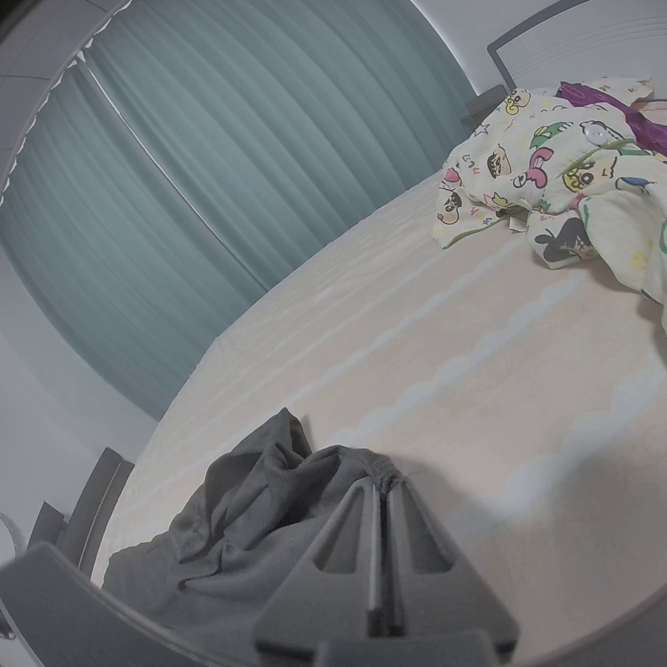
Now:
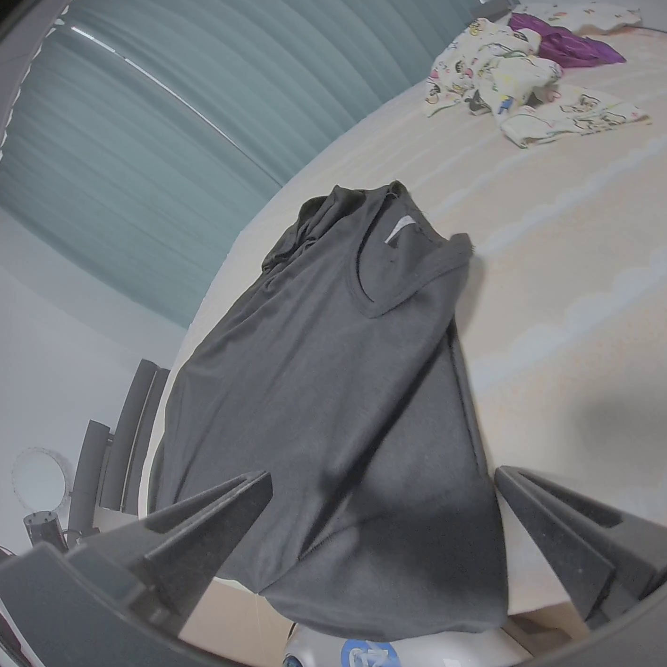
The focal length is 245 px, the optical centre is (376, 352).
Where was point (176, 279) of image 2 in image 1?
[151, 370]
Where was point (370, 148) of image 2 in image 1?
[351, 288]
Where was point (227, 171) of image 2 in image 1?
[211, 267]
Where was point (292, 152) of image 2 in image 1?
[279, 255]
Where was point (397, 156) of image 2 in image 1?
[393, 346]
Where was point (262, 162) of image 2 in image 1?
[247, 262]
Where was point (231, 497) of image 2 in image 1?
on the gripper
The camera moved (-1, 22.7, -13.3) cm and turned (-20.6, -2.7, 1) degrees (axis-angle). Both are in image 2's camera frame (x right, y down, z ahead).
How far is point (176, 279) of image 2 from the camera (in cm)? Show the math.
Match in image 1: (151, 370)
Lens distortion: too large to triangulate
Depth ≈ 164.8 cm
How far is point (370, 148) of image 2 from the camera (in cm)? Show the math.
Match in image 1: (351, 288)
Lens distortion: too large to triangulate
Depth ≈ 43.3 cm
